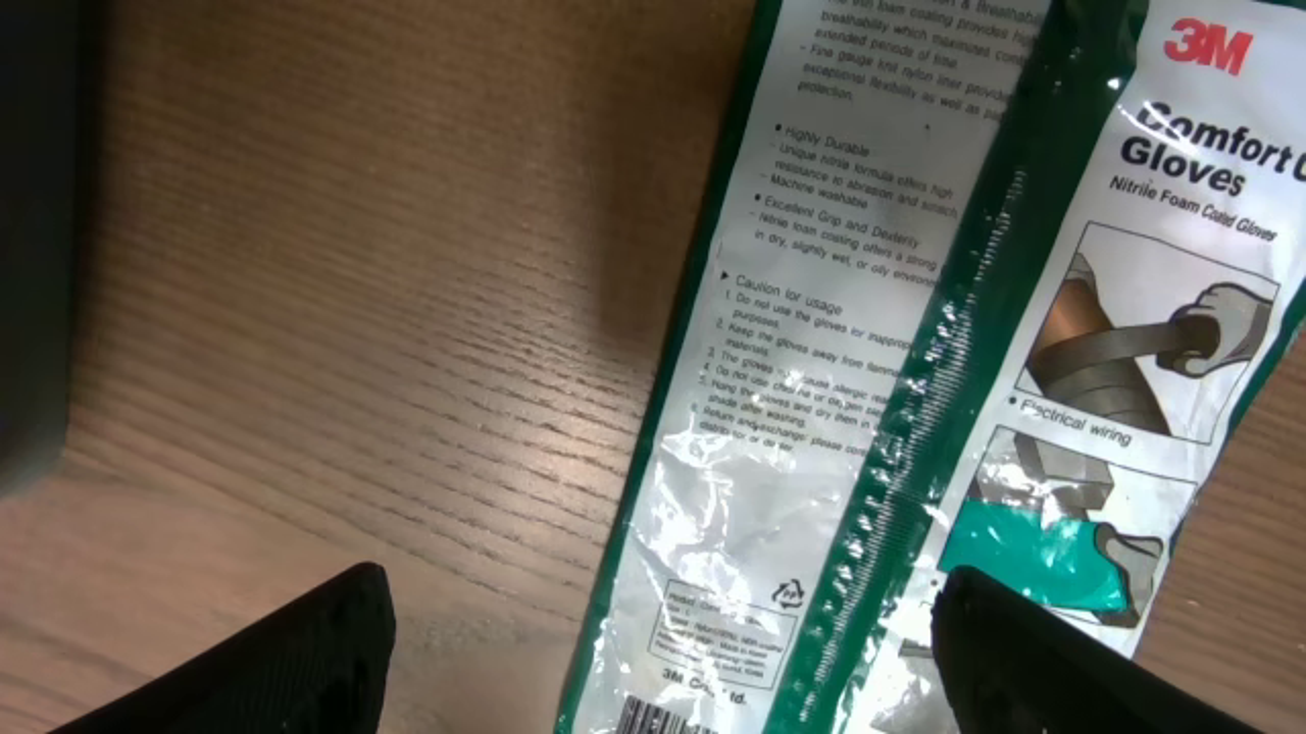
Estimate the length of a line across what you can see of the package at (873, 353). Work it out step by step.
Physical size ≈ 12.6 cm
Endpoints: (681, 300), (1219, 451)
Size in the image = √((1219 − 681)² + (451 − 300)²) = 559 px
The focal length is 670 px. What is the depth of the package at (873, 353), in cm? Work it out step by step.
Distance from the camera = focal length × physical size / size in the image = 670 × 12.6 / 559 = 15.1 cm
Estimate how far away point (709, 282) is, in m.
0.151
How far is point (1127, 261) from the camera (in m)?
0.137
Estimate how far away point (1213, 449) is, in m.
0.148
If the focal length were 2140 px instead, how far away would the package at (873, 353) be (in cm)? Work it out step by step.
Distance from the camera = focal length × physical size / size in the image = 2140 × 12.6 / 559 = 48.2 cm
